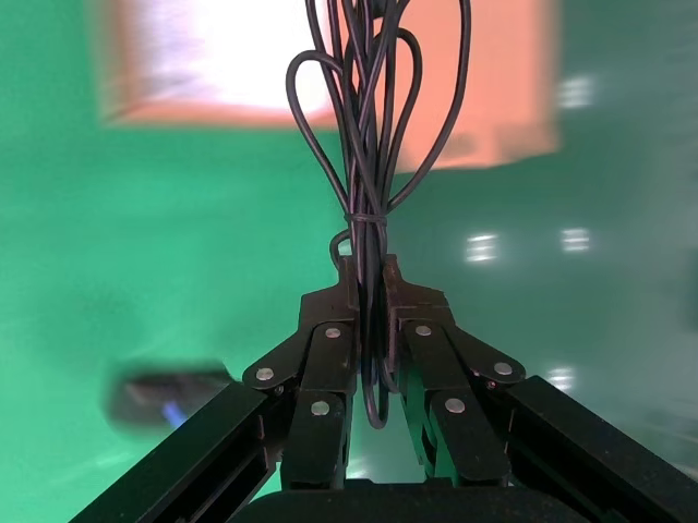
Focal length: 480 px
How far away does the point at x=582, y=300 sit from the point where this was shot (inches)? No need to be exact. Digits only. 17
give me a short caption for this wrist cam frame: Gripper holding a bundled black cable
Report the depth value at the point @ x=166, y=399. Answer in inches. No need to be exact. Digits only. 11
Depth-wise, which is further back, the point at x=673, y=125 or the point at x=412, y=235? point at x=673, y=125
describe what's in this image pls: A black two-jaw gripper holds a tied bundle of black cable over a shiny green surface, with a blurry orange shape and a dark object in the background.
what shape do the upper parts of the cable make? Long, narrow loops
